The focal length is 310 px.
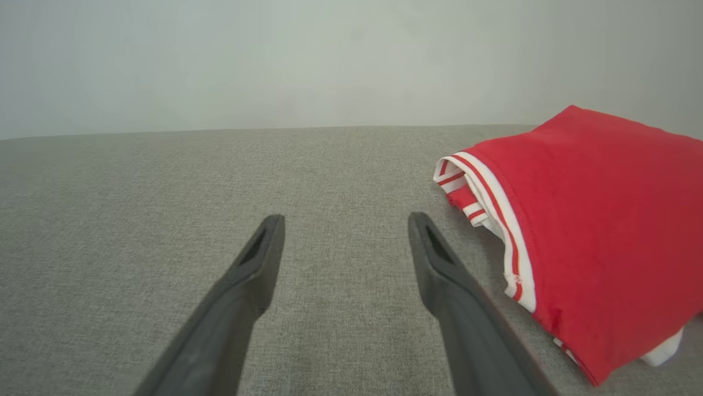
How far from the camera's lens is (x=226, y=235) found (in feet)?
0.726

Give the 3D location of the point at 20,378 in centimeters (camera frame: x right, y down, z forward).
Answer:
(-16.5, 8.9, 14.3)

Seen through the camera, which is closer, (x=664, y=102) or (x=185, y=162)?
(x=185, y=162)

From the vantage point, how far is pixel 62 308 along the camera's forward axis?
174 mm

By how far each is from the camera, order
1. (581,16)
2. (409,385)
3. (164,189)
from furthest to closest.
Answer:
(581,16) → (164,189) → (409,385)

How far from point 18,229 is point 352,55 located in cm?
45.6

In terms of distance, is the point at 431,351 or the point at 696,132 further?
the point at 696,132

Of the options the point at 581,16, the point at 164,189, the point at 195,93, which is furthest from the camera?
the point at 195,93

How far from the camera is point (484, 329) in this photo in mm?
68

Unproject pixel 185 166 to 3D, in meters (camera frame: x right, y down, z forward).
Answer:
(-0.160, -0.030, 0.303)

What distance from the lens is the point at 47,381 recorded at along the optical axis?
0.467 ft

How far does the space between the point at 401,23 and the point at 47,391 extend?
54.4cm

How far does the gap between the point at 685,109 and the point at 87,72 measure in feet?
3.393

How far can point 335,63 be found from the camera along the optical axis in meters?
0.522

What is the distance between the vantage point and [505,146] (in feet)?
0.710

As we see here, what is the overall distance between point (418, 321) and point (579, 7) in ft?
1.762

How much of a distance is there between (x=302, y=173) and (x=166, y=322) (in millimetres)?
165

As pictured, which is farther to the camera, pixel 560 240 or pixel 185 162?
pixel 185 162

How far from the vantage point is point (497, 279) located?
7.35 inches

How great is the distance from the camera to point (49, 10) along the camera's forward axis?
1.638 feet

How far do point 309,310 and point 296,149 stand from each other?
0.204 m

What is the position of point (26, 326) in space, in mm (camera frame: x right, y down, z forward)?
(-182, 72, 165)

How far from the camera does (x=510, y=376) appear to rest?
5.8 centimetres
